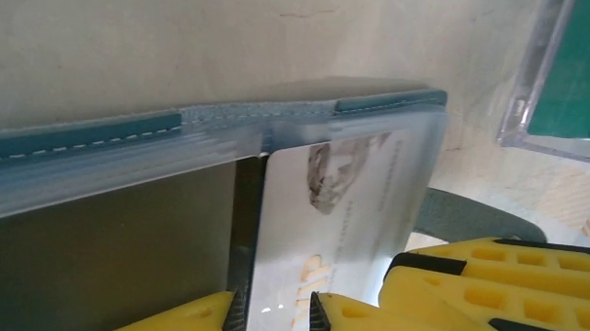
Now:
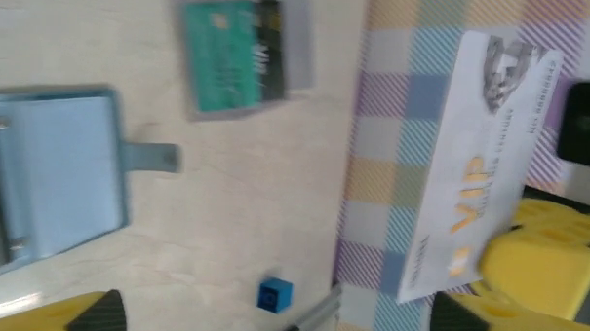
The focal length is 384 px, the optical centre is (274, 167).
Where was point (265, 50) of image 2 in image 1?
out of view
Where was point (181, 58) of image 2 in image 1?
[539, 31]
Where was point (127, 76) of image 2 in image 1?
[463, 62]
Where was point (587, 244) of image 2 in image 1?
moved
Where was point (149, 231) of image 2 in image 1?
hidden
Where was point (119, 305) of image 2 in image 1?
on the gripper
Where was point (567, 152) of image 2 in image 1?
moved
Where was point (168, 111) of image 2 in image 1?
[483, 126]
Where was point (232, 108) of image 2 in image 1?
out of view
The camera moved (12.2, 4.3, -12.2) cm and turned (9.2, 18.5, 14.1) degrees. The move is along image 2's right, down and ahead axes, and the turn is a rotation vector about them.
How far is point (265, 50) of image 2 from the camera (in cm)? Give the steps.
In image 1: out of view, so can't triangulate
Estimated depth: about 34.1 cm
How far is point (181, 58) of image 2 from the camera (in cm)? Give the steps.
In image 1: (539, 31)
Lens distortion: small
Corrected for the turn = (539, 31) rotated by (-9.2, -18.5, -14.1) degrees = (353, 74)
Disparity in x = 353 - 181 = 172 px
Pixels from centre = 353 - 274 = 79 px
Depth = (focal length * move right - pixels from centre * move ahead) / disparity = (384 * 12.2 - 79 * (-12.2)) / 172 = (4684.8 - (-963.8)) / 172 = 5648.6 / 172 = 32.8 cm
